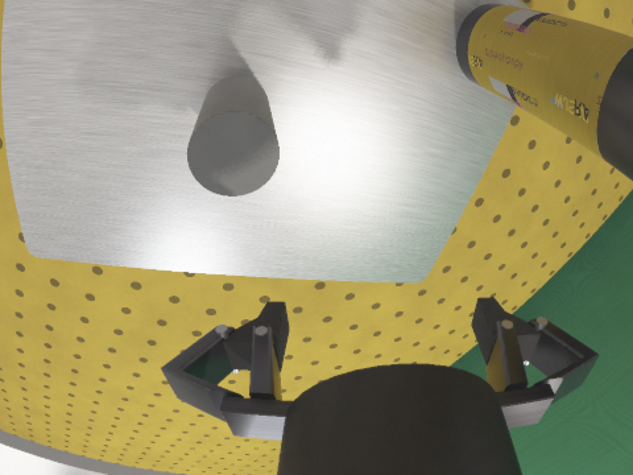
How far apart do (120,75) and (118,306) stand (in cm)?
19.8

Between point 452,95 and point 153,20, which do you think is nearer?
point 153,20

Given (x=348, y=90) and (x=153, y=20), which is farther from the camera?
(x=348, y=90)

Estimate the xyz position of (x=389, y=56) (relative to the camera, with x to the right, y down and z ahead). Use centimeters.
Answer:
(4.3, -11.4, 19.5)

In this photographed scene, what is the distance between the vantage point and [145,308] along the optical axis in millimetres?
285

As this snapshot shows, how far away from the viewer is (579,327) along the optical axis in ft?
1.290

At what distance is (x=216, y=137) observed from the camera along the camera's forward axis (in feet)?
0.454

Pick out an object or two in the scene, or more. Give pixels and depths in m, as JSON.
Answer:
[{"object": "bottle", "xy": [621, 104], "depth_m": 0.090}, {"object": "cylinder", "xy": [234, 139], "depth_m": 0.140}]

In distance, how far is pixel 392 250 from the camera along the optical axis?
0.300 m

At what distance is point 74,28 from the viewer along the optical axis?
0.144 meters

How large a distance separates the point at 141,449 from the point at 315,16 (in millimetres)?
658

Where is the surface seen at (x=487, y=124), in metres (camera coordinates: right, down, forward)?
(0.130, -0.088, 0.237)

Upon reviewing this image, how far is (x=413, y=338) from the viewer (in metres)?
0.403

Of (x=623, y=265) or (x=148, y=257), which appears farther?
(x=623, y=265)

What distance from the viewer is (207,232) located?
251 millimetres

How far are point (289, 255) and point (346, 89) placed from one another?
0.447ft

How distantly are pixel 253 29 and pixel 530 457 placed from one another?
23.25 inches

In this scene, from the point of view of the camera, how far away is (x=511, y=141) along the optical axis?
0.252 meters
